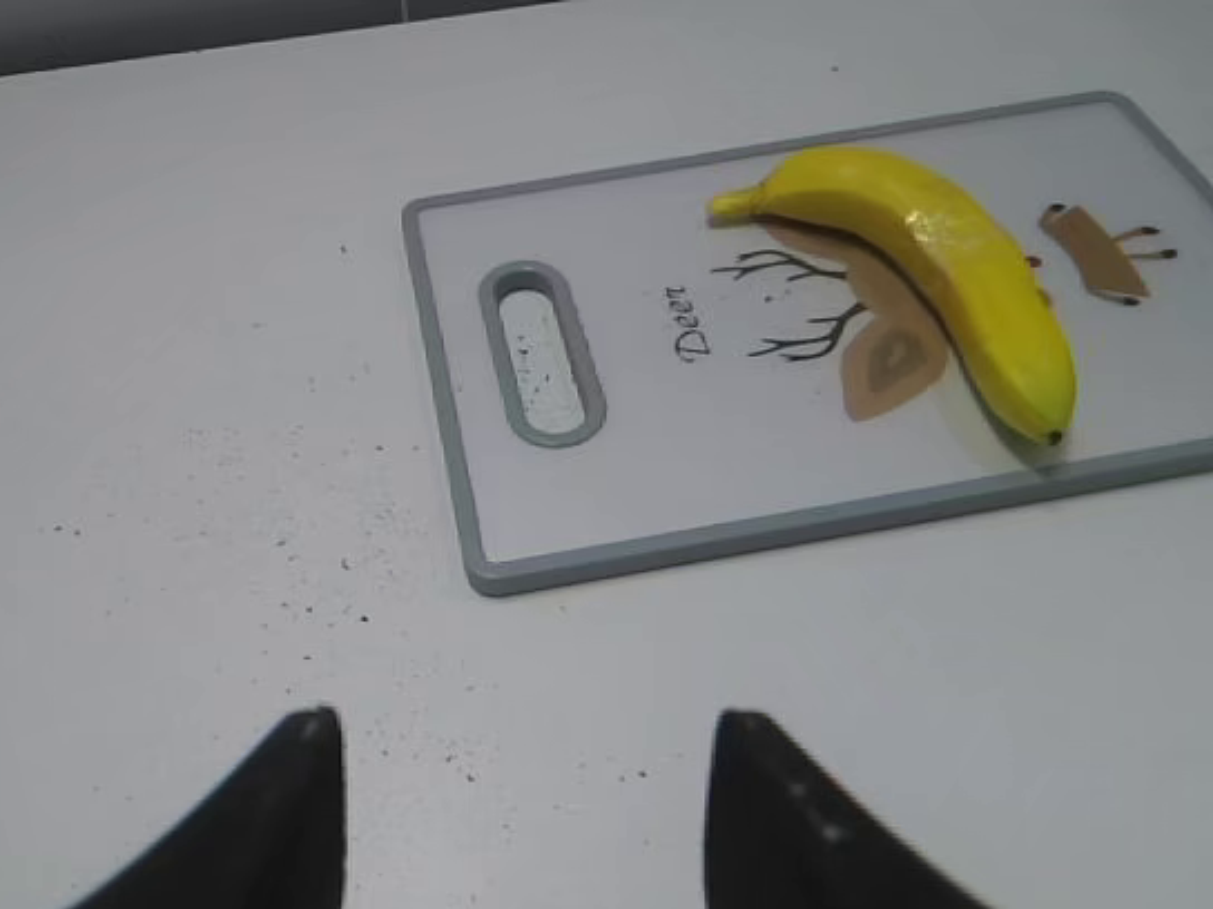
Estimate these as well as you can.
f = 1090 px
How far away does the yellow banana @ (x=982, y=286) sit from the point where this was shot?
0.427 meters

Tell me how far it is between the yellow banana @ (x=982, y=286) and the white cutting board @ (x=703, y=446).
0.123 meters

